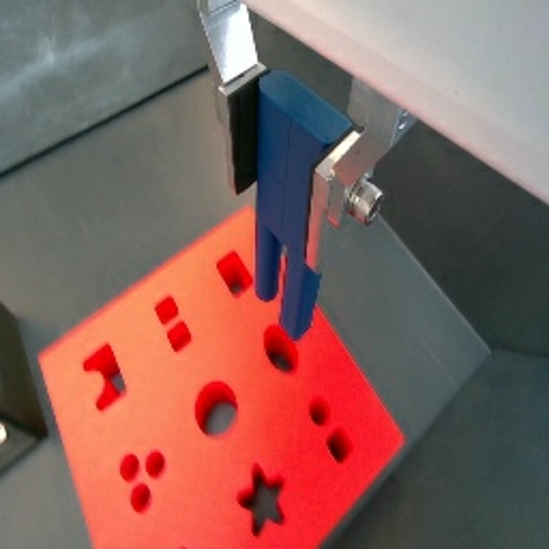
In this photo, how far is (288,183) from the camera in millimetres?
138

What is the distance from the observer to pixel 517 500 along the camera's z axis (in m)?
0.239

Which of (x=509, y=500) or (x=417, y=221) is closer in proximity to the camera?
(x=509, y=500)

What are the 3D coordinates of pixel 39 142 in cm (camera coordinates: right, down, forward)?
(-31.2, -13.5, 45.2)

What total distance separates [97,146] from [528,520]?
1.799 feet

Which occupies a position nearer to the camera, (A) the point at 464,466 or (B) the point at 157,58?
(A) the point at 464,466

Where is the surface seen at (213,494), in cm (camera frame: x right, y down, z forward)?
(-4.2, 12.8, 25.7)

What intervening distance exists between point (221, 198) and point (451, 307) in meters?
0.293

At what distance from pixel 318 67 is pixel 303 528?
0.403 meters

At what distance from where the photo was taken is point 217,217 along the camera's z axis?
0.423m

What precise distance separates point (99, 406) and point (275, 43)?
43.2cm

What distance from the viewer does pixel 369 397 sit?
11.36 inches

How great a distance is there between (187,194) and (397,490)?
13.51 inches

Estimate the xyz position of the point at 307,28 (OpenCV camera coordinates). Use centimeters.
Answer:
(1.0, -4.6, 8.2)

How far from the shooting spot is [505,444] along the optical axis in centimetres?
27.2

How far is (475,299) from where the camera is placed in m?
0.360

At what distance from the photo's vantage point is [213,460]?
0.876ft

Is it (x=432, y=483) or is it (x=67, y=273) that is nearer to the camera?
(x=432, y=483)

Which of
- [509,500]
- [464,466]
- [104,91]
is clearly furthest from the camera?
[104,91]

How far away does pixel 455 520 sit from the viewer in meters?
0.249

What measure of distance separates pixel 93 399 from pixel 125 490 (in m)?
0.065

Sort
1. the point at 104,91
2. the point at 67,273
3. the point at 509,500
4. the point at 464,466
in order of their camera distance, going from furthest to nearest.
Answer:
the point at 104,91 > the point at 67,273 > the point at 464,466 > the point at 509,500

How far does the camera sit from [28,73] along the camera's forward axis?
0.441m
